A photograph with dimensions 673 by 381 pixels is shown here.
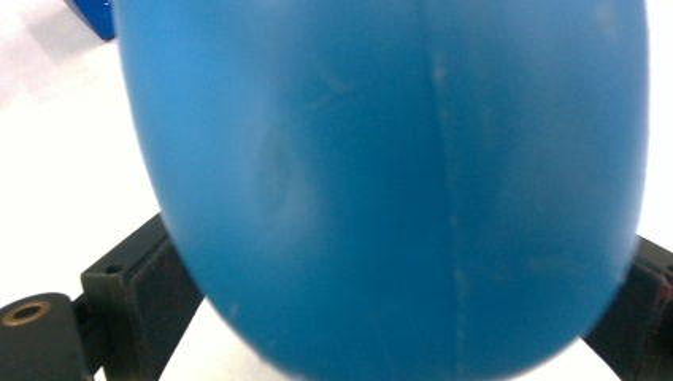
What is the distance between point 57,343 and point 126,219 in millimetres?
180

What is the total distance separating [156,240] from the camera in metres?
0.071

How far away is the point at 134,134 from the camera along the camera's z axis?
0.815ft

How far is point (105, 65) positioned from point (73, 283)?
196 millimetres

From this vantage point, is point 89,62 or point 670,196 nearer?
point 670,196

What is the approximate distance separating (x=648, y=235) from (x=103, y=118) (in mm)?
356

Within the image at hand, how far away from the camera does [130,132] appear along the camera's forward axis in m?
0.249

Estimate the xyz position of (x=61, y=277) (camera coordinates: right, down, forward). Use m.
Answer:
(-0.157, 0.050, 0.195)

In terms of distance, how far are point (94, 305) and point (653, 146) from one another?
0.909ft

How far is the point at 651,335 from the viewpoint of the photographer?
6.3cm

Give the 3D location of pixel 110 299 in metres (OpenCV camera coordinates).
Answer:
(-0.040, 0.019, 0.060)

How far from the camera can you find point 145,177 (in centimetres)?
22.6

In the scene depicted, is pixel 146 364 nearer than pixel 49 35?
Yes

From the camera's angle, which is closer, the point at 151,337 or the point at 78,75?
the point at 151,337

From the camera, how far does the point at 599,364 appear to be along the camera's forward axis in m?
0.149

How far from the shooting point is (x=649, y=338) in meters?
0.063

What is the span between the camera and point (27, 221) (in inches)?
8.55
